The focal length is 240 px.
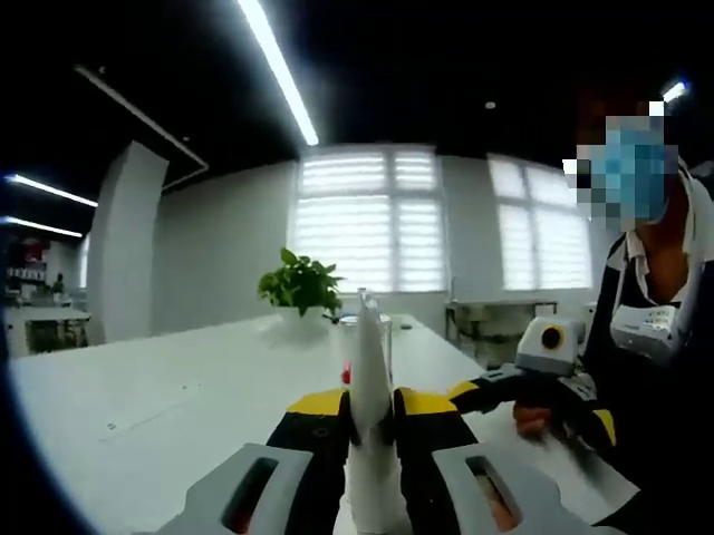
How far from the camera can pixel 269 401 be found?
0.344 m

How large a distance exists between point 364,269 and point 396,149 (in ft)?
5.174

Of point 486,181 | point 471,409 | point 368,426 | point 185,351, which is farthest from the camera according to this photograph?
point 486,181

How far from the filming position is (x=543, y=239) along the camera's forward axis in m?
2.370

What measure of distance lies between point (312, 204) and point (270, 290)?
6.176ft

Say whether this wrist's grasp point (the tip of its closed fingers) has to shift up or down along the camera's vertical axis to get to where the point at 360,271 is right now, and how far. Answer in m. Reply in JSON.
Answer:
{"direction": "up", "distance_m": 0.162}

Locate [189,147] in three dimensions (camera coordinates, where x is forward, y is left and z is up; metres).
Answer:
(1.939, 2.215, 1.663)

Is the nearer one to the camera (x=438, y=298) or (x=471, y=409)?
(x=471, y=409)

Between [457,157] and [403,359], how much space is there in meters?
2.821

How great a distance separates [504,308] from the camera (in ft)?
7.158

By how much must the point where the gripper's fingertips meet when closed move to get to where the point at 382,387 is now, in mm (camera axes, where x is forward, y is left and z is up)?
(-34, -8, 7)

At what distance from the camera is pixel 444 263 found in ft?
8.284

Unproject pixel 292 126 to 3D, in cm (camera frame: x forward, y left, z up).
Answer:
(226.0, 88.7, 183.8)

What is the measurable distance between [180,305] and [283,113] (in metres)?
2.898

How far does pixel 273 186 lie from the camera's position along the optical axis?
2651 millimetres

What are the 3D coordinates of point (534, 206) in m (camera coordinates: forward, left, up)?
(2.399, -2.172, 0.975)

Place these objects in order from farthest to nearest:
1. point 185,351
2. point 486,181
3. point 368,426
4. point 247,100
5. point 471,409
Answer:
point 486,181
point 247,100
point 185,351
point 471,409
point 368,426

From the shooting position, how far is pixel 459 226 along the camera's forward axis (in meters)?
2.491

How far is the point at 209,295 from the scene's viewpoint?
2.587 metres

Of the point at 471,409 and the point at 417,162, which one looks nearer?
the point at 471,409

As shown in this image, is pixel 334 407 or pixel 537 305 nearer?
pixel 334 407

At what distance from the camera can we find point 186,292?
2610 millimetres

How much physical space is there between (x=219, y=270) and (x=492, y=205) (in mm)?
3499

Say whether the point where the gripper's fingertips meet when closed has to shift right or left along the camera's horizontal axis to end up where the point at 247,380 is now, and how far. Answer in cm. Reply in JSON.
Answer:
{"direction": "left", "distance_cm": 25.4}

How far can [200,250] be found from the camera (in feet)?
8.671

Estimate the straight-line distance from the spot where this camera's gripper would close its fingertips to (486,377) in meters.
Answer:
0.162

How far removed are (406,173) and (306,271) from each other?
2.177 meters
